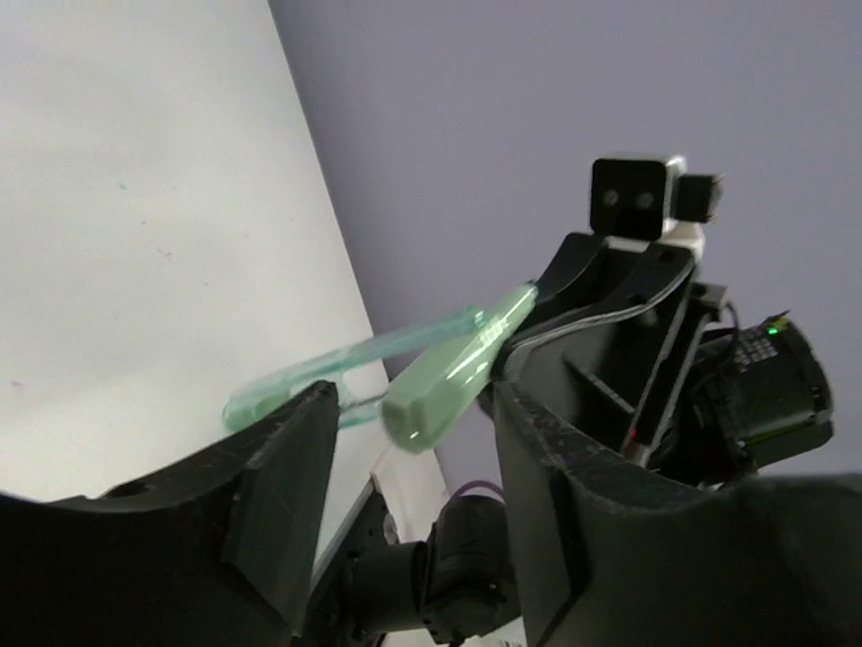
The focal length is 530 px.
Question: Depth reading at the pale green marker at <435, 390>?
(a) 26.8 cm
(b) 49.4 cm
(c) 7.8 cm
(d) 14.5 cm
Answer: d

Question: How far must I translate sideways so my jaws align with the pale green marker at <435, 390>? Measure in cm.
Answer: right: 0.6 cm

